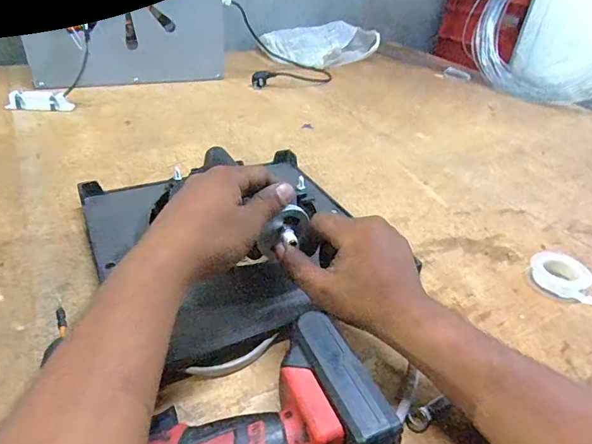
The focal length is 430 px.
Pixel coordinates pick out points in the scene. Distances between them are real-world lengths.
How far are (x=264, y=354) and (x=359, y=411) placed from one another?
0.442ft

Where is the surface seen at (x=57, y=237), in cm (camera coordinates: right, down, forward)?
(-27.4, 1.7, 49.2)

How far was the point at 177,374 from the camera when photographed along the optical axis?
34.8 centimetres

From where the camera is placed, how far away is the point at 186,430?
274mm

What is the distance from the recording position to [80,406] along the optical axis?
8.05 inches

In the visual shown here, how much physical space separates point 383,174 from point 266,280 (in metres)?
0.349

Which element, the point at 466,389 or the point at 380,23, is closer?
the point at 466,389

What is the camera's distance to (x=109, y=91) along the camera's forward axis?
910mm

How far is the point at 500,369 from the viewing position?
0.978 ft

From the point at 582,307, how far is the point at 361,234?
299 mm

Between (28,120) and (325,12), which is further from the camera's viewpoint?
(325,12)

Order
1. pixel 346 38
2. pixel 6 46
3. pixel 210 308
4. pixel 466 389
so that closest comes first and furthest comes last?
pixel 466 389
pixel 210 308
pixel 6 46
pixel 346 38

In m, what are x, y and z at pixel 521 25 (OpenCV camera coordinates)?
(0.658, -0.573, 1.253)

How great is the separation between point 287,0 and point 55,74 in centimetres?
81.6

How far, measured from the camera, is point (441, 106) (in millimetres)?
999

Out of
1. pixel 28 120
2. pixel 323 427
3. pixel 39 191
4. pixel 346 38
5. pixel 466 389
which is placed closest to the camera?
pixel 323 427

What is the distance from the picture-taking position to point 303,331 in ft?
1.007

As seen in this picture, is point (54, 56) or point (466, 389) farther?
point (54, 56)

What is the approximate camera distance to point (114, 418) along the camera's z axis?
0.678 ft

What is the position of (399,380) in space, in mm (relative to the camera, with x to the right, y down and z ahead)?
(88, 134, 365)

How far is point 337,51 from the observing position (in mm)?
1194

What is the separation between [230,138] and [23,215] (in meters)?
0.353

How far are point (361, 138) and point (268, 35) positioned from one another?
659 mm
